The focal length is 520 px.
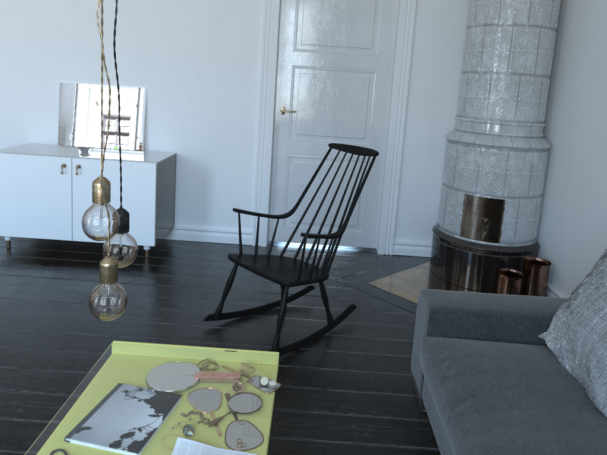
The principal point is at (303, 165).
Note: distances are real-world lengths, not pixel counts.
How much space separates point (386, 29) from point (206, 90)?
4.93ft

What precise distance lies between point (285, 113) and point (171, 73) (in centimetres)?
96

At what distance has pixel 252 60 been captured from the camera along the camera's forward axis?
4.12 m

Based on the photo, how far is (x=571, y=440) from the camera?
1519 millimetres

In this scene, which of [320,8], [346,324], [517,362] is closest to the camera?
[517,362]

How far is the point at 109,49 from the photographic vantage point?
13.5 ft

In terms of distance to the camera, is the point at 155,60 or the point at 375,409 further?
the point at 155,60

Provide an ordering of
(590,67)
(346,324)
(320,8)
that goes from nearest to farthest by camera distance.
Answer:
(346,324) → (590,67) → (320,8)

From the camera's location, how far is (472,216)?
3.63 meters

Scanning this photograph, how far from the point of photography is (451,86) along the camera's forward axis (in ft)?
13.5

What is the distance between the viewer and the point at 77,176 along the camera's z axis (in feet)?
12.2

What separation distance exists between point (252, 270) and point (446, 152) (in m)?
1.87

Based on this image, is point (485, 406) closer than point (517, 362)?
Yes

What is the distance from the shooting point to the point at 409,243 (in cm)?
430

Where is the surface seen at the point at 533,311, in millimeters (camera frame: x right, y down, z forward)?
(957, 607, 2169)

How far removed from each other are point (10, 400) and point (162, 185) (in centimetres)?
726

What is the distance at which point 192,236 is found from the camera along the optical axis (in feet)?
14.2

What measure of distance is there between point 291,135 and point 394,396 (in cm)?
237

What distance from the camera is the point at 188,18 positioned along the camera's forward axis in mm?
4075

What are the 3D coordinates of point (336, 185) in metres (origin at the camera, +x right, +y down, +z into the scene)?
(0.27, 0.17, 4.31)

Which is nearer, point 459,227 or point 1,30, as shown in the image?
point 459,227

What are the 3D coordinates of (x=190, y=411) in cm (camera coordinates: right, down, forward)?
(-203, 442, 937)

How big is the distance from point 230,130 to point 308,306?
1641 mm
